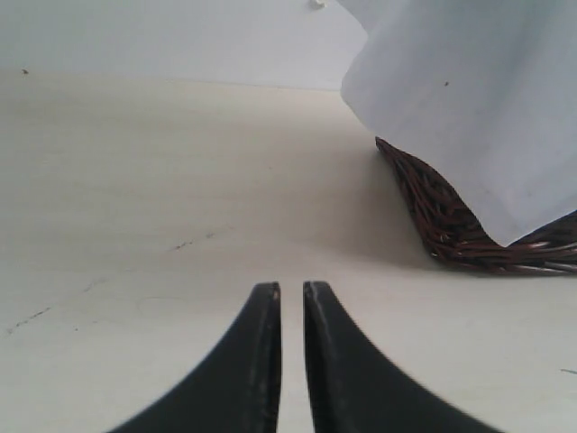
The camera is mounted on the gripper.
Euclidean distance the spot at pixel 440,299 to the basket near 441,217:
8cm
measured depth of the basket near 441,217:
39cm
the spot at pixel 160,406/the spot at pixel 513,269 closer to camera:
the spot at pixel 160,406
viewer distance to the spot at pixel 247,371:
8cm
